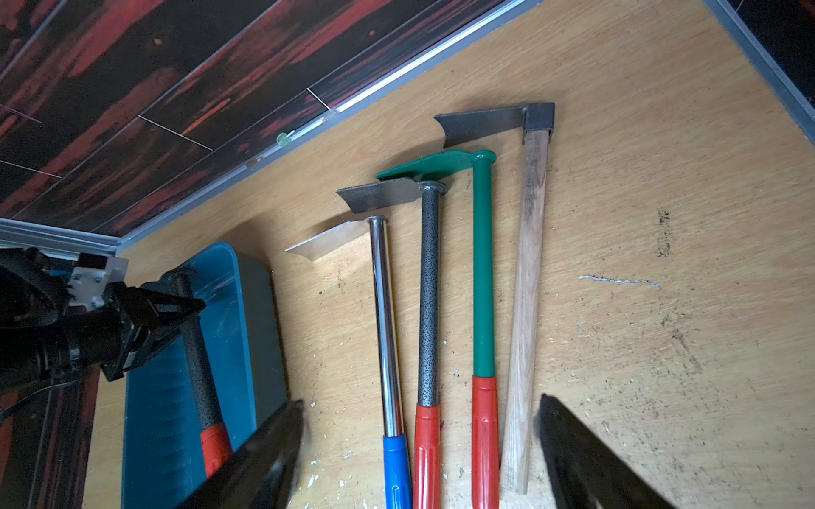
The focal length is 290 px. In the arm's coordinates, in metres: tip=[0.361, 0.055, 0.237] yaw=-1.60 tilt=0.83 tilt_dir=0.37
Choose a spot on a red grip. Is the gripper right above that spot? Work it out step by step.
Red grip: at (485, 391)
Going straight down, the gripper lands at: (500, 366)
Offset right in the image: about -0.013 m
Offset up in the image: about -0.020 m
Image right, in the arm's axes = (cos(yaw), sin(yaw)) = (cos(-1.60), sin(-1.60)) = (-0.029, -1.000)
Image up, in the arm's axes = (-sin(yaw), cos(yaw)) = (1.000, -0.029)
Move = offset right * image right + offset up * image up = -0.013 * (-0.029, -1.000) + (-0.020) * (1.000, -0.029) = (-0.020, 0.014) m
Goal = tip + move = (0.361, 0.055) + (-0.020, 0.014) = (0.341, 0.069) m
Distance to move = sqrt((-0.020)^2 + 0.014^2) = 0.024 m
Lined up (within 0.02 m)? 0.024 >= 0.02, so no
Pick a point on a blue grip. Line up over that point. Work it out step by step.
Blue grip: at (397, 465)
Going straight down, the gripper lands at: (500, 366)
Offset right in the image: about -0.109 m
Offset up in the image: about -0.093 m
Image right, in the arm's axes = (cos(yaw), sin(yaw)) = (cos(-1.60), sin(-1.60)) = (-0.029, -1.000)
Image up, in the arm's axes = (-sin(yaw), cos(yaw)) = (1.000, -0.029)
Move = offset right * image right + offset up * image up = -0.109 * (-0.029, -1.000) + (-0.093) * (1.000, -0.029) = (-0.090, 0.112) m
Goal = tip + move = (0.361, 0.055) + (-0.090, 0.112) = (0.271, 0.167) m
Distance to move = sqrt((-0.090)^2 + 0.112^2) = 0.144 m
Already lined up (within 0.02 m)? 0.144 >= 0.02, so no
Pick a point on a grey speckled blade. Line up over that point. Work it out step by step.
Grey speckled blade: at (397, 191)
Going straight down, the gripper lands at: (500, 366)
Offset right in the image: about -0.103 m
Offset up in the image: about 0.188 m
Image right, in the arm's axes = (cos(yaw), sin(yaw)) = (cos(-1.60), sin(-1.60)) = (-0.029, -1.000)
Image up, in the arm's axes = (-sin(yaw), cos(yaw)) = (1.000, -0.029)
Move = offset right * image right + offset up * image up = -0.103 * (-0.029, -1.000) + 0.188 * (1.000, -0.029) = (0.191, 0.098) m
Goal = tip + move = (0.361, 0.055) + (0.191, 0.098) = (0.552, 0.153) m
Distance to move = sqrt(0.191^2 + 0.098^2) = 0.215 m
Already lined up (within 0.02 m)? 0.215 >= 0.02, so no
